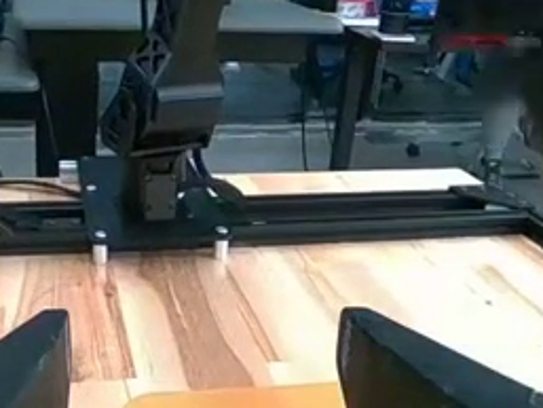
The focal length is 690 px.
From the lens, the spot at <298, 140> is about 3483 millimetres away.
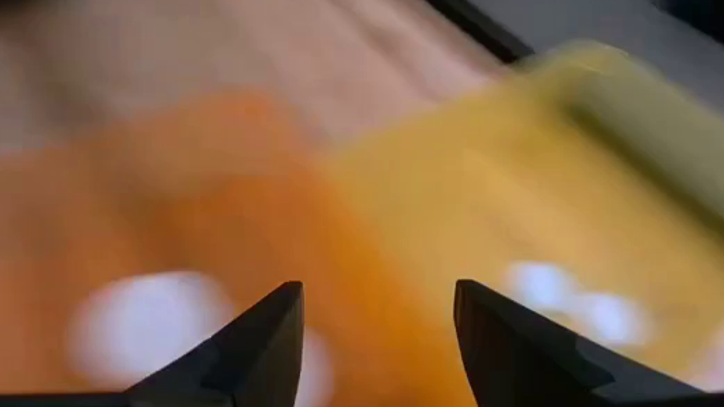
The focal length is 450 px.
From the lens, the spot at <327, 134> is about 343 millimetres away.
